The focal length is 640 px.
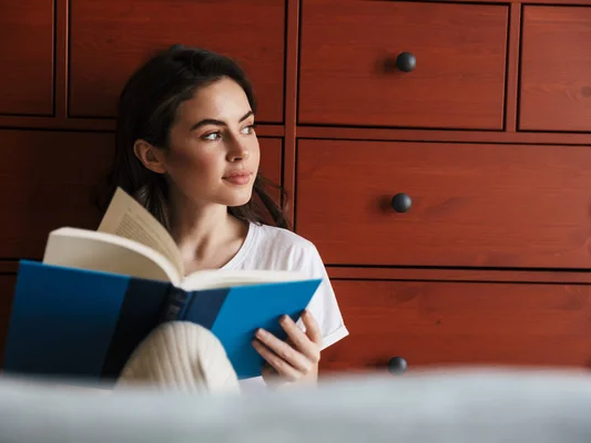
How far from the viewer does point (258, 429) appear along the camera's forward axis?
221 mm

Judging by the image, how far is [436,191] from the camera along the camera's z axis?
1269mm

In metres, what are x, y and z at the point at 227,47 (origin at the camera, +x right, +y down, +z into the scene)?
(-0.13, -0.34, 1.24)

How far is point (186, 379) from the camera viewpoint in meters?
0.60

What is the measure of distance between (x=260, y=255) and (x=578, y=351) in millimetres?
676

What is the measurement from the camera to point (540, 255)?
1.28 metres

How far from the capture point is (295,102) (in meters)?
1.24

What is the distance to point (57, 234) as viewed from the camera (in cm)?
78

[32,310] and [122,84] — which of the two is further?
[122,84]

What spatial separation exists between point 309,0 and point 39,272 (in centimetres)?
77

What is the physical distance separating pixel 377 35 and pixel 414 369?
2.19 feet

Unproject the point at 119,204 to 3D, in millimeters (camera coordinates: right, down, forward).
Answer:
(-243, -24, 873)

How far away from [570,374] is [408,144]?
104 centimetres

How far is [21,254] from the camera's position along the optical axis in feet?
4.06

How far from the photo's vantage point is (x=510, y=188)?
128 centimetres

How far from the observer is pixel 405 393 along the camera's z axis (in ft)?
0.76

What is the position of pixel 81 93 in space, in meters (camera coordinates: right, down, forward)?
(-0.41, -0.25, 1.22)

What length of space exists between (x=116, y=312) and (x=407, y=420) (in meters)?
0.59

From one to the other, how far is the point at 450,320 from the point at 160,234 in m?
0.69

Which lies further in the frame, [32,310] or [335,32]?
[335,32]
